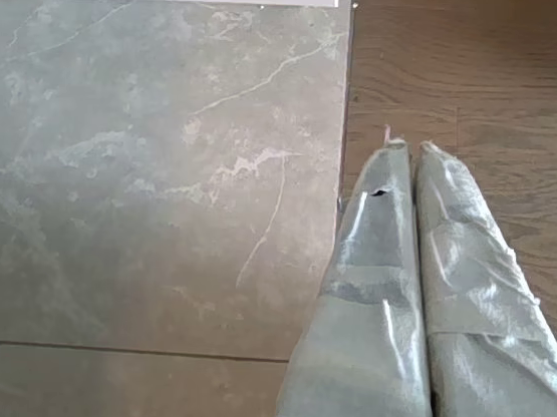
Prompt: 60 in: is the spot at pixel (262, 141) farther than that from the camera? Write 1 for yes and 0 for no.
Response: 0

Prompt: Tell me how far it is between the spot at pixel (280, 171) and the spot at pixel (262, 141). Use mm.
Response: 43

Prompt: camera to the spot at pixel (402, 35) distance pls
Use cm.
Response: 78.3

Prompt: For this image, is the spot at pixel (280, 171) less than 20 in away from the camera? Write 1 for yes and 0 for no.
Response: 0

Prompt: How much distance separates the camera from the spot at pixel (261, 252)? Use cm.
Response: 71.9

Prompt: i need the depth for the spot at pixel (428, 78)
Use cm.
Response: 76.2

